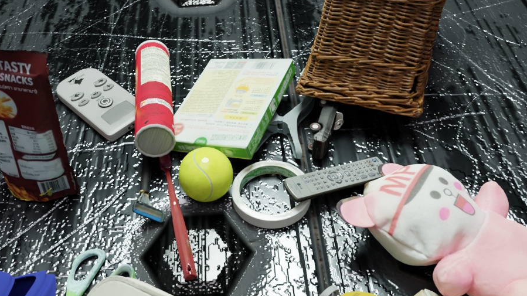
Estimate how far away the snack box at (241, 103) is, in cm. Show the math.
Edges: (174, 150), (292, 60)
Physical span parallel to the image plane ≈ 19.9 cm
Span in the image = √((292 - 174)² + (150 - 60)²) = 148 px
Focal length ≈ 540 px
Depth = focal length · physical span / span in the image = 540 · 19.9 / 148 = 72.6 cm
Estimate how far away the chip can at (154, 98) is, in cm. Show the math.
Edges: (147, 40), (156, 157)
Physical span parallel to the image plane ≈ 16.0 cm
Span in the image = √((156 - 147)² + (157 - 40)²) = 117 px
Depth = focal length · physical span / span in the image = 540 · 16.0 / 117 = 73.8 cm
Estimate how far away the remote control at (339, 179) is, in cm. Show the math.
Edges: (285, 188), (382, 164)
Physical span parallel to the image plane ≈ 11.9 cm
Span in the image = √((382 - 285)² + (188 - 164)²) = 100 px
Depth = focal length · physical span / span in the image = 540 · 11.9 / 100 = 64.3 cm
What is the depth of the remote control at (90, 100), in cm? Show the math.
Edges: (69, 76), (132, 127)
Physical span parallel to the image plane ≈ 11.8 cm
Span in the image = √((132 - 69)² + (127 - 76)²) = 81 px
Depth = focal length · physical span / span in the image = 540 · 11.8 / 81 = 78.7 cm
